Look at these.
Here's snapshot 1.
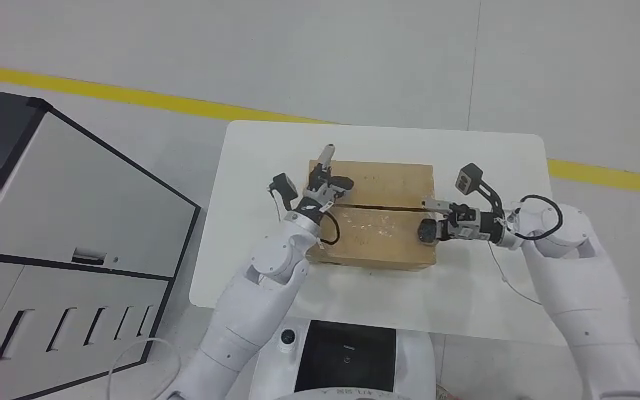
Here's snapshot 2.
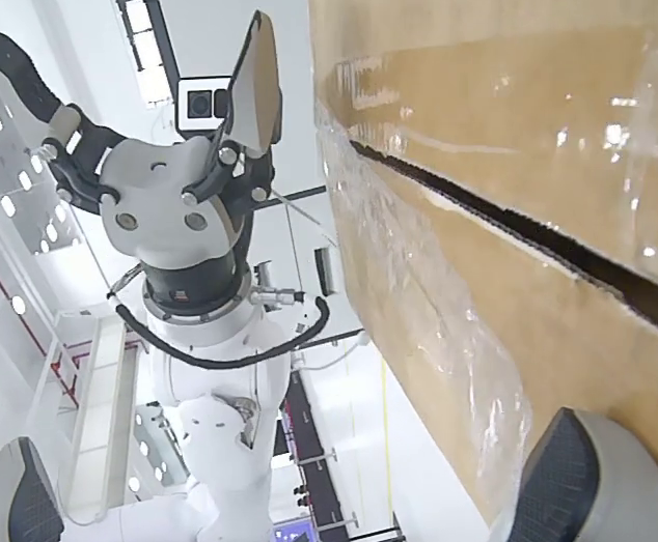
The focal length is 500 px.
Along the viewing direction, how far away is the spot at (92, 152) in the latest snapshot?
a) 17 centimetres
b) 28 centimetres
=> b)
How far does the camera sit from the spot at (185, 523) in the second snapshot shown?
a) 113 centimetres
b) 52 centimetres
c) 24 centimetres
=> b)
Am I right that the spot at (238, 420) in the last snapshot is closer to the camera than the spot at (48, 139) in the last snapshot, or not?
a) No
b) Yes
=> a)
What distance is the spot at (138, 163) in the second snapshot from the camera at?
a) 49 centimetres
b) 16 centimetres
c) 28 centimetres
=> c)
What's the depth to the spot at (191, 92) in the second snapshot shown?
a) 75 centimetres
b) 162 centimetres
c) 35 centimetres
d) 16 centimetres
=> c)
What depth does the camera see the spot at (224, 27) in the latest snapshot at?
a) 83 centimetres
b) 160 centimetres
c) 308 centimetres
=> a)
